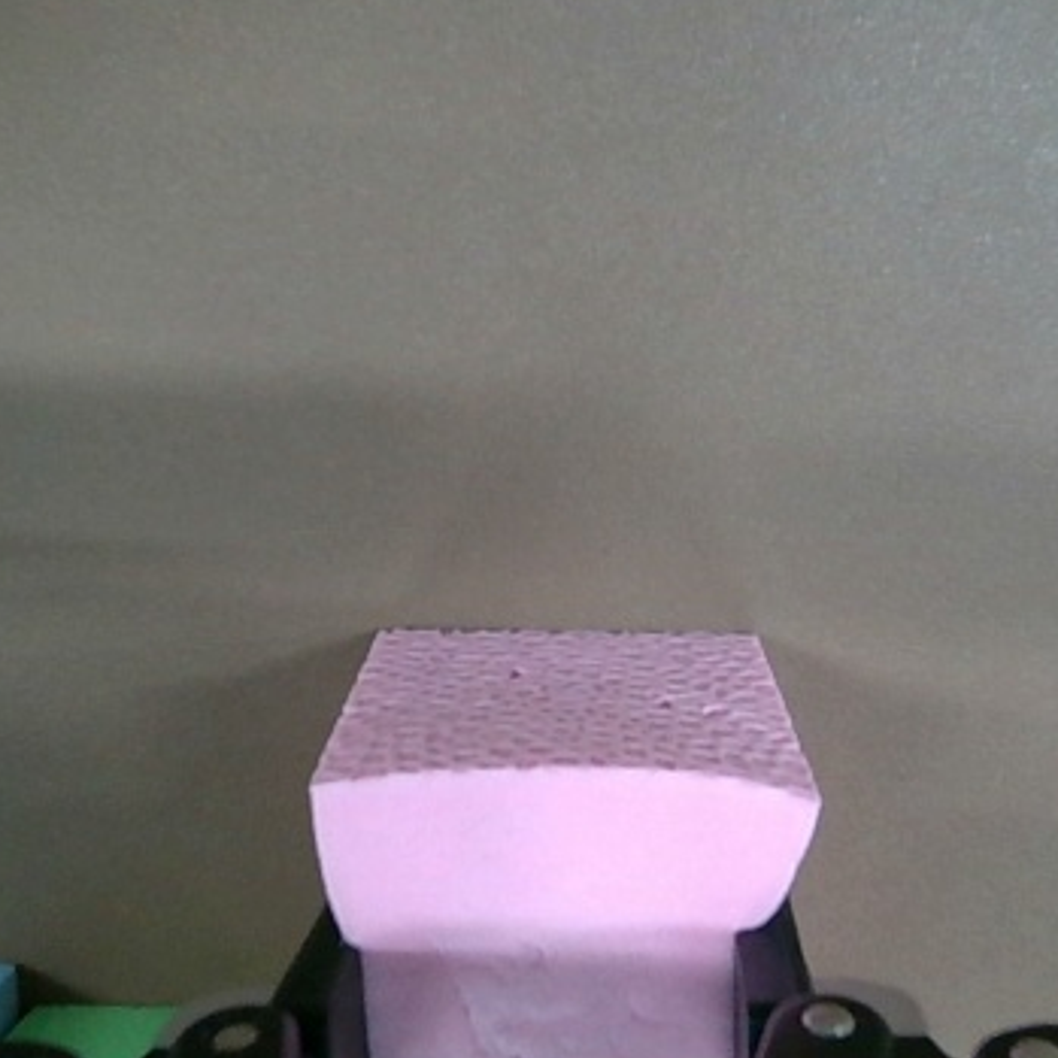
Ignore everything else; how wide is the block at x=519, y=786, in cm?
Roughly 5.6 centimeters
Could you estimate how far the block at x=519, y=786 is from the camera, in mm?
Roughly 130 millimeters
